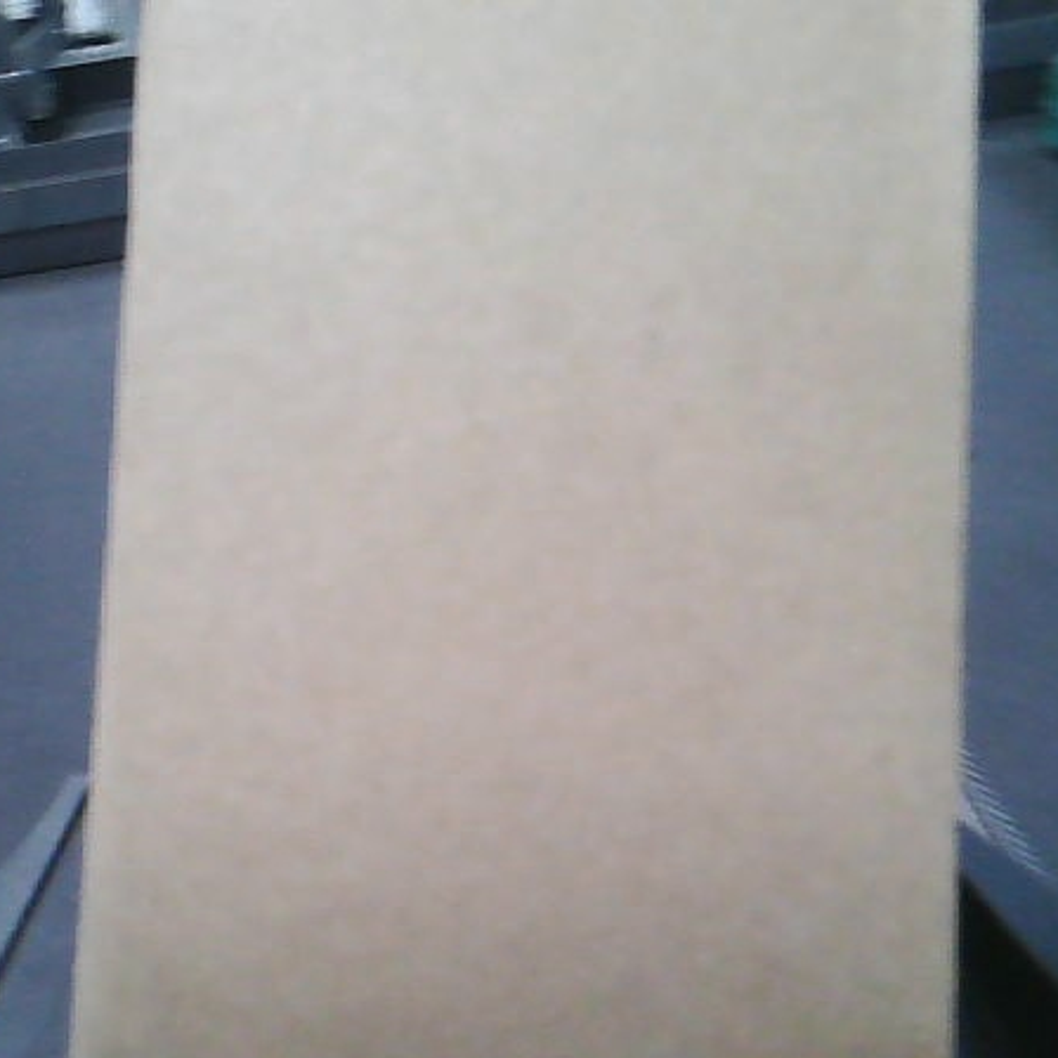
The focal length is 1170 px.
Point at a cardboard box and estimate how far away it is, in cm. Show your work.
Pixel: (532, 567)
Edge pixels: (107, 556), (962, 578)
Size in the image = √((962 − 107)² + (578 − 556)²) = 855 px
Real size ≈ 5.5 cm
Distance from the camera = focal length × real size ÷ size in the image = 1170 × 5.5 ÷ 855 = 7.5 cm
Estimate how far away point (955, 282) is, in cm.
7.5
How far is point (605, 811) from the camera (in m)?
0.075
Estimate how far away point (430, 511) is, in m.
0.075
